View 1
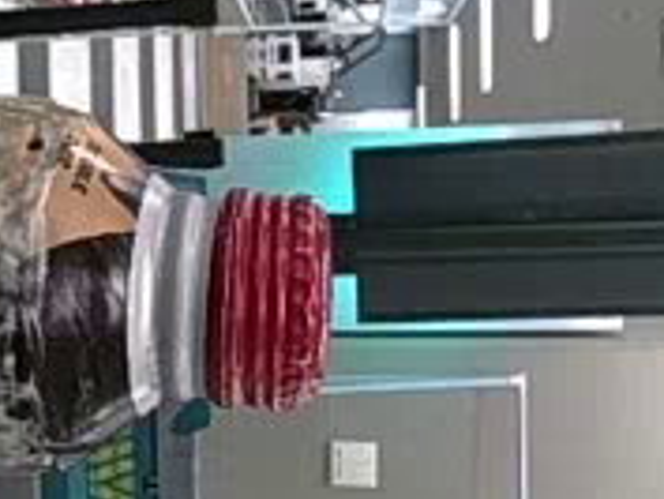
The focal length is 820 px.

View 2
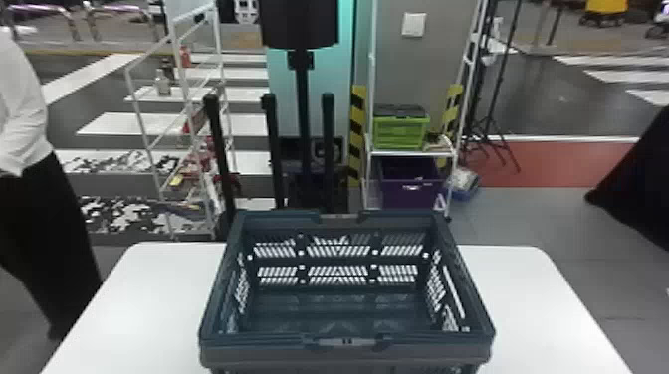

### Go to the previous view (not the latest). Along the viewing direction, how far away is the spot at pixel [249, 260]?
0.14 meters

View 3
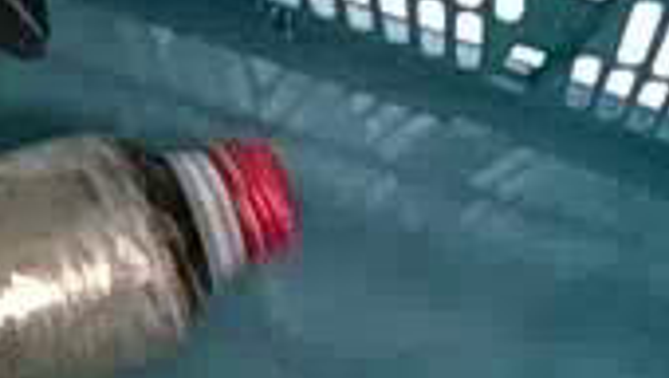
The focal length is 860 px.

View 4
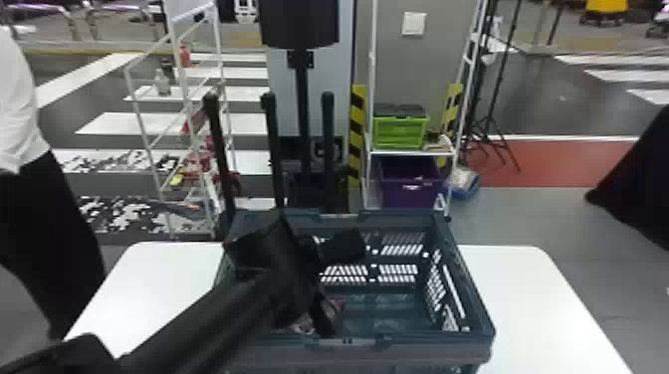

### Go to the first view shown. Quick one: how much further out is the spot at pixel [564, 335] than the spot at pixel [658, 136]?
0.69 meters

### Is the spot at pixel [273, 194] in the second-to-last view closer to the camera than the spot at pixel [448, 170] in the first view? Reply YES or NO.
YES

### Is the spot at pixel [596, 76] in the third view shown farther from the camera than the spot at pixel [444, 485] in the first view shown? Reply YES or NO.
NO

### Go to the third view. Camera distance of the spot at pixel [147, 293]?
0.23 meters

